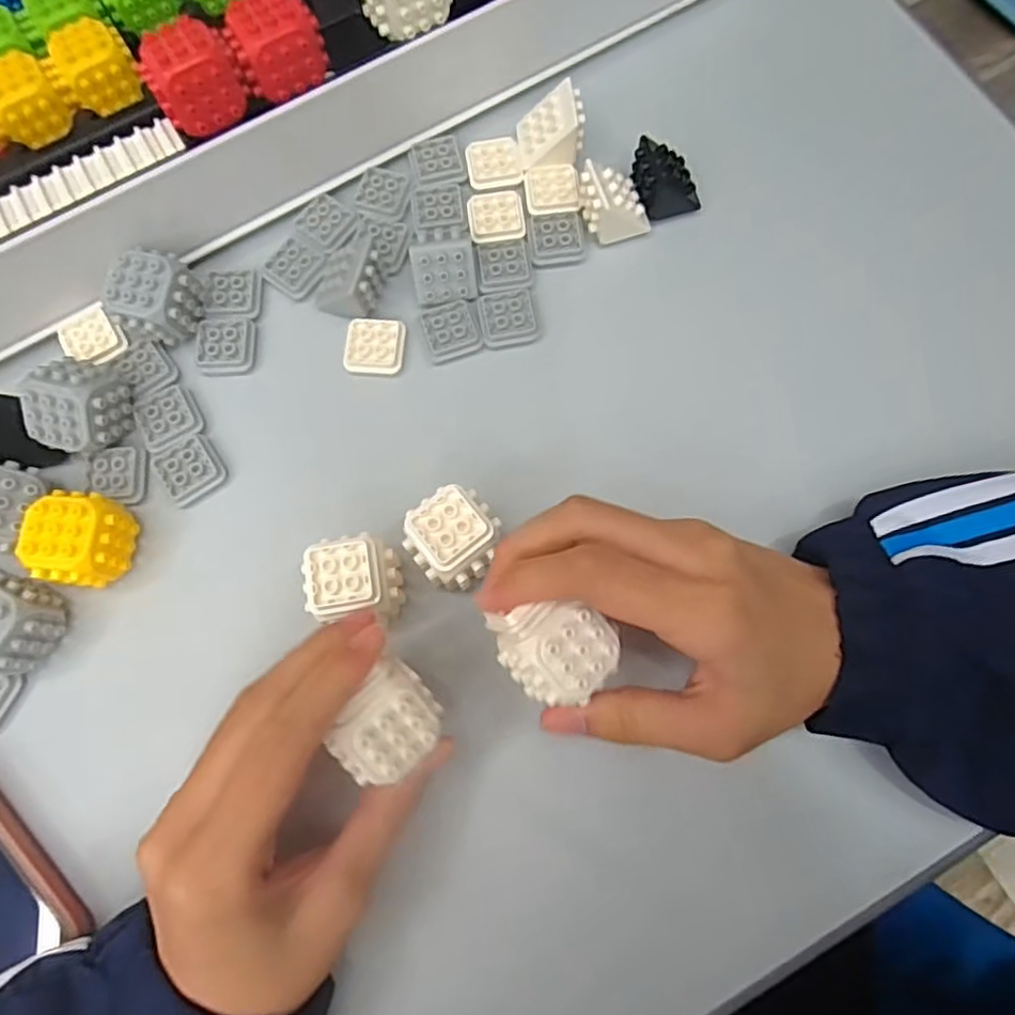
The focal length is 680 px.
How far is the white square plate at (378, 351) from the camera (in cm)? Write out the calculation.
Opposite edges: (344, 346), (405, 346)
Physical size ≈ 2.9 cm
Size in pixels = 405 - 344 = 61 px
Distance from the camera = focal length × physical size / size in pixels = 680 × 2.9 / 61 = 32.3 cm
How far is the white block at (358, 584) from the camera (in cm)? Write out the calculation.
Opposite edges: (302, 578), (403, 578)
Physical size ≈ 4.1 cm
Size in pixels = 403 - 302 = 101 px
Distance from the camera = focal length × physical size / size in pixels = 680 × 4.1 / 101 = 27.6 cm
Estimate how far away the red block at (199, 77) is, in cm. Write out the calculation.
Opposite edges: (166, 23), (220, 133)
Physical size ≈ 5.2 cm
Size in pixels = √((220 - 166)² + (133 - 23)²) = 123 px
Distance from the camera = focal length × physical size / size in pixels = 680 × 5.2 / 123 = 28.7 cm
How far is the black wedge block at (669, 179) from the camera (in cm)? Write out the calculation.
Opposite edges: (643, 135), (677, 217)
Physical size ≈ 4.4 cm
Size in pixels = √((677 - 643)² + (217 - 135)²) = 89 px
Distance from the camera = focal length × physical size / size in pixels = 680 × 4.4 / 89 = 33.6 cm
